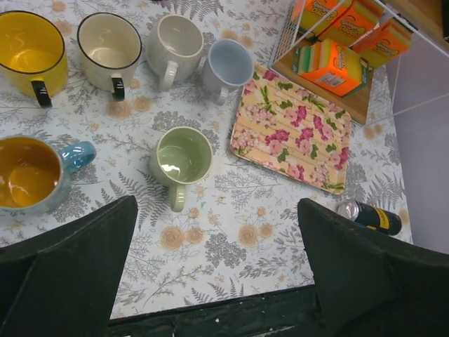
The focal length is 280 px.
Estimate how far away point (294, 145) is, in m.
0.598
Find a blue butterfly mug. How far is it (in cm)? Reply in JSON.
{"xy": [36, 170], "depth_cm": 39.0}
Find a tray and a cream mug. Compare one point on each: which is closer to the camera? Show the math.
Tray: pixel (290, 131), depth ≈ 60.1 cm
Cream mug: pixel (109, 43), depth ≈ 43.9 cm
Depths: 43.9 < 60.1
Closer to the camera: cream mug
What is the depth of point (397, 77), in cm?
78.9
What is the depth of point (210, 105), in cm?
53.9
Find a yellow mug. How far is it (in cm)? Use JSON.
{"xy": [33, 57], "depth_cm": 41.9}
